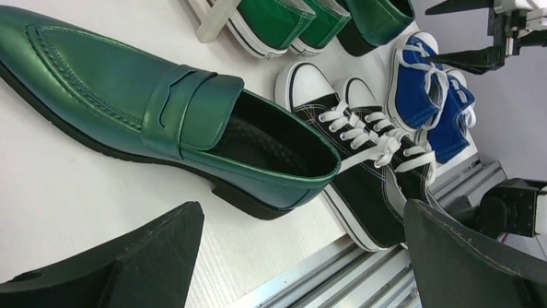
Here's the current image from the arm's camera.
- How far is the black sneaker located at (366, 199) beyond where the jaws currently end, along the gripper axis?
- 15.5 cm
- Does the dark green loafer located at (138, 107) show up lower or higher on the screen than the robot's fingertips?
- Higher
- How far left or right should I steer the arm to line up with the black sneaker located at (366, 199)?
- Right: 7.5 cm
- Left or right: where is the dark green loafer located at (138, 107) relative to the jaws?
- Left
